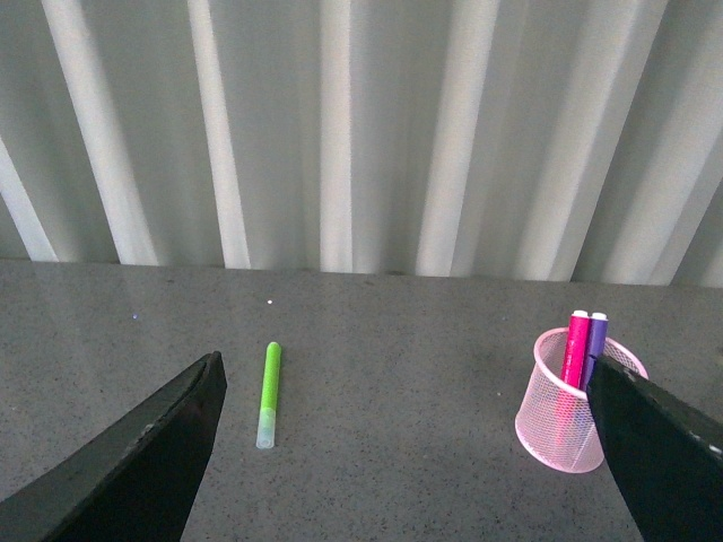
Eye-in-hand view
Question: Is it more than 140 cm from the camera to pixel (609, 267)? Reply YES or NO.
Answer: NO

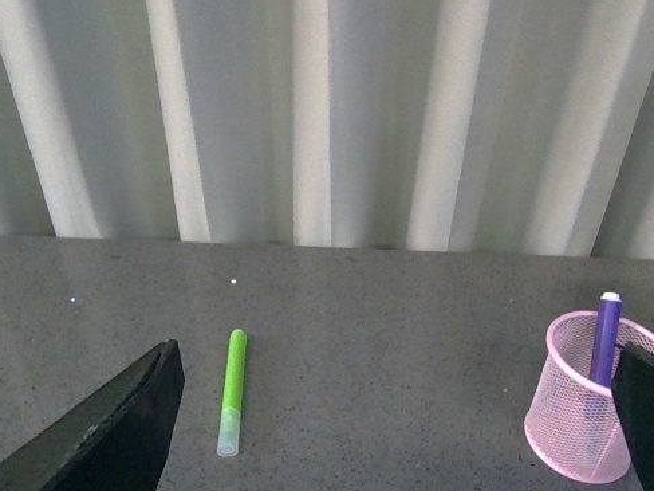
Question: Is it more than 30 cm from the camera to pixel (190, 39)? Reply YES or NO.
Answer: YES

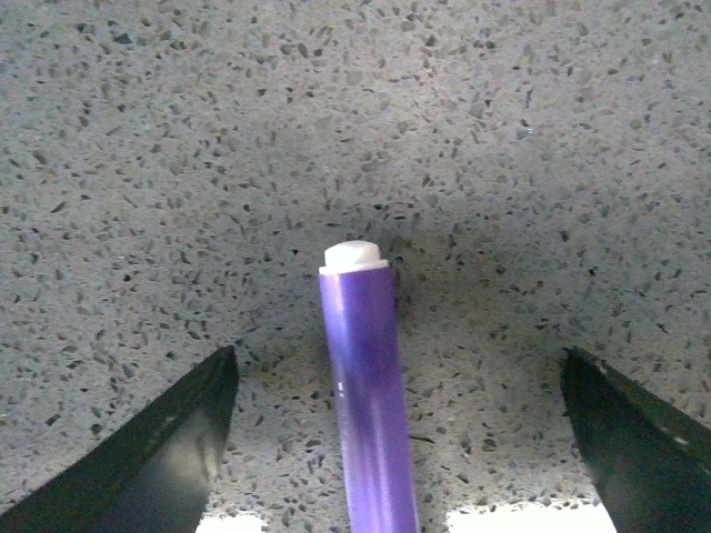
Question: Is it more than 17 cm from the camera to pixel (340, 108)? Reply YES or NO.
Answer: NO

